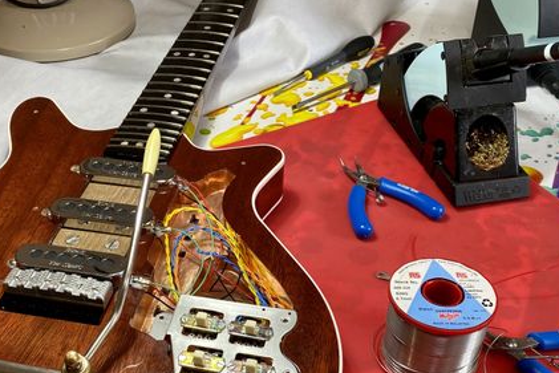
- Given the solder spool and the soldering iron holder, return the one closer to the camera. Tell me briefly.
- It looks like the solder spool is nearer.
- Tell me the distance between the camera and the surface at <11, 15>. (in millimeters) Tell me briefly.
- I'd say 914mm.
- Distance from camera to the surface at <295, 65>: does it exceed 540mm? Yes or no?
- yes
- i need the depth for the surface at <130, 39>
(in millimeters) Tell me briefly.
- That's 924mm.
- What's the spatial distance between the solder spool at <436, 324> and the soldering iron holder at <458, 118>, in millimeters? Tell me briefly.
- Straight line: 210mm.
- How much distance separates the camera from the surface at <368, 141>, in millimeters? Tell me briefly.
- Roughly 793mm.
